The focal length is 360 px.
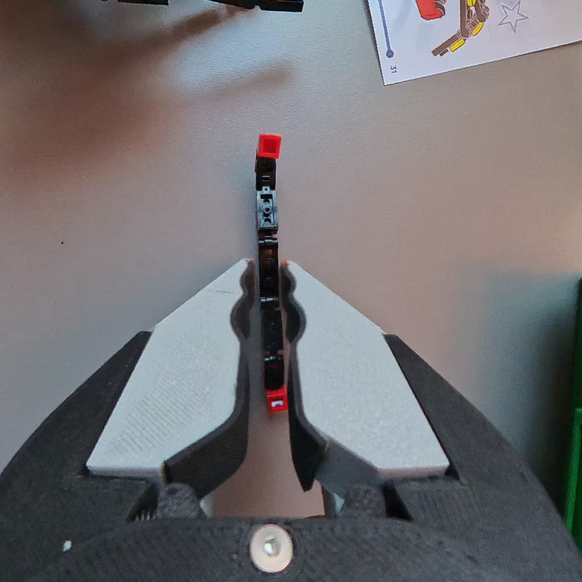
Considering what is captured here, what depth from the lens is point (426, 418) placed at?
0.244 ft

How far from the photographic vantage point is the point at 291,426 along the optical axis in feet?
0.28

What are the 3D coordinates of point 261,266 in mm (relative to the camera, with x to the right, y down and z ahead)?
(-13, -10, 151)

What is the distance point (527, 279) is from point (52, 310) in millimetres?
204

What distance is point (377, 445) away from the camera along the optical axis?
6.8 centimetres

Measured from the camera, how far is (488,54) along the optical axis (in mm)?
164

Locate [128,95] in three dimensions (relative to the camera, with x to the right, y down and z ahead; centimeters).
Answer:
(-6.9, -8.1, 14.9)

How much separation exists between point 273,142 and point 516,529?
0.13 m

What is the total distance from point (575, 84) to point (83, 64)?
210mm

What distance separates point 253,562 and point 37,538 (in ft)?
0.11

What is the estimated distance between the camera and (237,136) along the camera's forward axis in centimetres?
15.4

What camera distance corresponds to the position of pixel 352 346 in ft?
0.30

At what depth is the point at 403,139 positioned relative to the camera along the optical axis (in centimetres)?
16.1

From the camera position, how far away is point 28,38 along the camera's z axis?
145 mm

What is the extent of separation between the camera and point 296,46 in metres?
0.16

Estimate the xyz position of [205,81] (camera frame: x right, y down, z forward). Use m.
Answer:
(-0.037, -0.088, 0.153)
